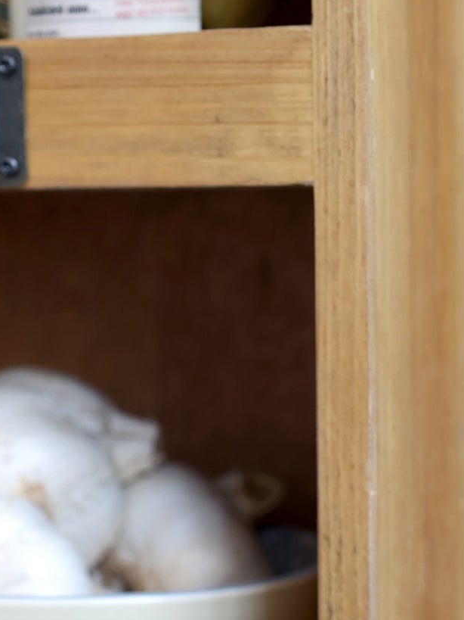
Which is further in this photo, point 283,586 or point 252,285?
point 252,285

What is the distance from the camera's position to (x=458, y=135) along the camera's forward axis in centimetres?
61

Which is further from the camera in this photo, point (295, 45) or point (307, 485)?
point (307, 485)

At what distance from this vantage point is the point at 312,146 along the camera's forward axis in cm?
55

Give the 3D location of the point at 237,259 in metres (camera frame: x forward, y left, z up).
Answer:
(0.82, 0.00, 0.02)

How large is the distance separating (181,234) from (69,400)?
144 millimetres

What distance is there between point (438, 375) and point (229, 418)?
236 millimetres

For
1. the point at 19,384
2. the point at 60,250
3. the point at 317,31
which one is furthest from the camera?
the point at 60,250

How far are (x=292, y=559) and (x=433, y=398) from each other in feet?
0.61

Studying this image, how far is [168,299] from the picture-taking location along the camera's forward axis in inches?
32.8

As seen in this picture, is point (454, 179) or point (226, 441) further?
point (226, 441)

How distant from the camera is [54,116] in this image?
0.59 m

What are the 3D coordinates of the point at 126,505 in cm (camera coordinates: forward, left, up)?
(70, 4, -8)

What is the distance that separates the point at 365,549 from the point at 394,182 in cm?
12

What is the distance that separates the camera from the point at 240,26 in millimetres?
647

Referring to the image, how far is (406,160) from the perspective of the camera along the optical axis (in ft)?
1.87

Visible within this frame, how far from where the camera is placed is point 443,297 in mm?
601

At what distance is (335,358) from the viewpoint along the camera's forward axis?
547 mm

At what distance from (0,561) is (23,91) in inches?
6.7

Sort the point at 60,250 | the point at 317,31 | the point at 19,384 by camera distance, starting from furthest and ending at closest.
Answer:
the point at 60,250 > the point at 19,384 > the point at 317,31

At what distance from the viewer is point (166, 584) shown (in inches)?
26.6

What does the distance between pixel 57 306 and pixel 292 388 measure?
129 mm

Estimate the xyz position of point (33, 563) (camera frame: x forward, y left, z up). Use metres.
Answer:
(0.63, 0.07, -0.09)
